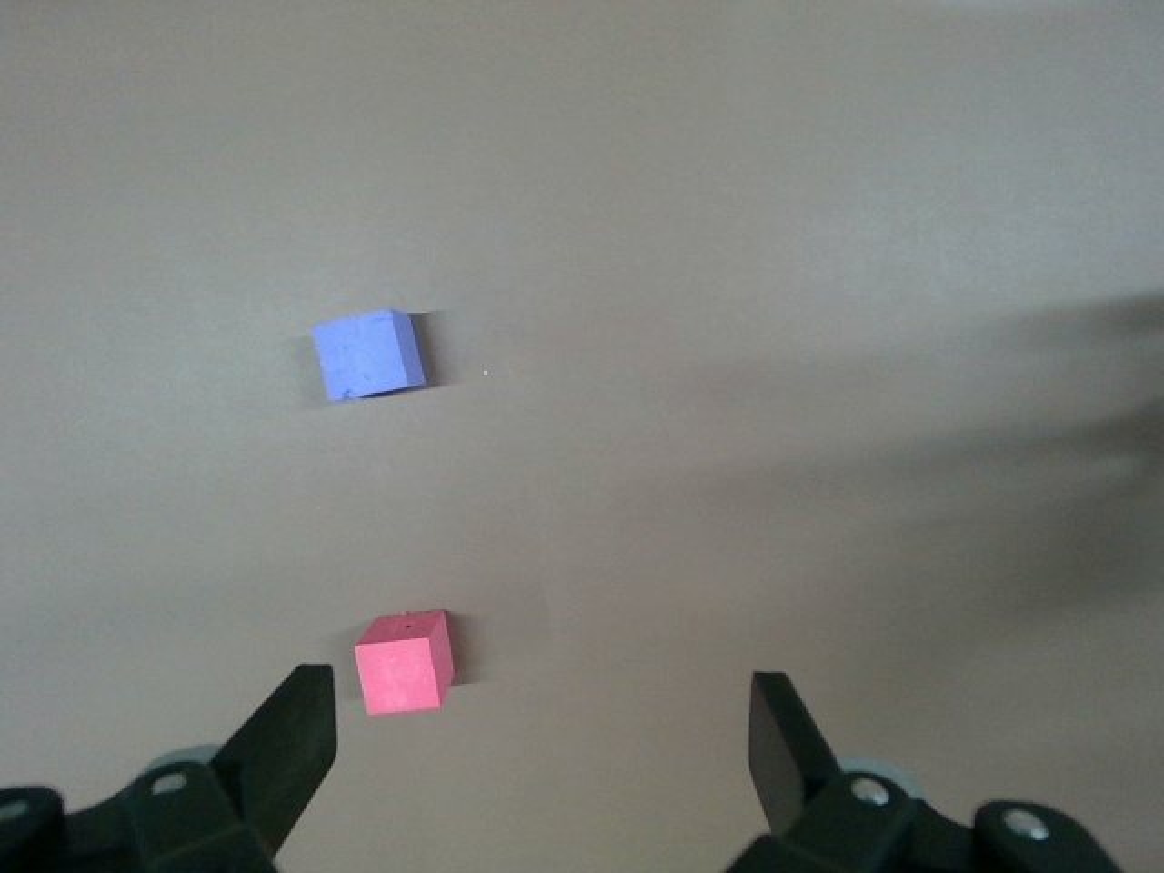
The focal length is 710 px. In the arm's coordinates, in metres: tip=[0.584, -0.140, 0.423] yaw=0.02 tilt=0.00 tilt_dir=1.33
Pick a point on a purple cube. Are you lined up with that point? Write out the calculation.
Purple cube: at (370, 351)
Spot straight below the gripper: (576, 474)
Error right in the picture ≈ -0.149 m
Error up in the picture ≈ 0.103 m
Picture right, in the arm's axes = (cos(yaw), sin(yaw)) = (cos(0.02), sin(0.02)) = (1.000, 0.020)
Picture up, in the arm's axes = (-sin(yaw), cos(yaw)) = (-0.020, 1.000)
Move = error right * picture right + error up * picture up = -0.149 * (1.000, 0.020) + 0.103 * (-0.020, 1.000) = (-0.151, 0.100) m
Goal = tip + move = (0.584, -0.140) + (-0.151, 0.100) = (0.433, -0.040) m
Distance to move = sqrt((-0.151)^2 + 0.100^2) = 0.181 m
Lined up (within 0.02 m)? 0.181 >= 0.02, so no
